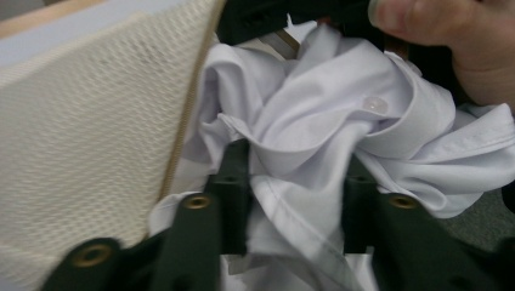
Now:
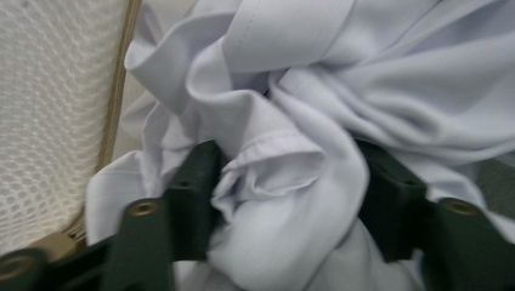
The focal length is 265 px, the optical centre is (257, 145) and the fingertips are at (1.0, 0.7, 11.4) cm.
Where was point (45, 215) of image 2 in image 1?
[125, 234]
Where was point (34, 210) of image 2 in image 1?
[117, 230]
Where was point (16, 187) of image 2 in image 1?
[101, 212]
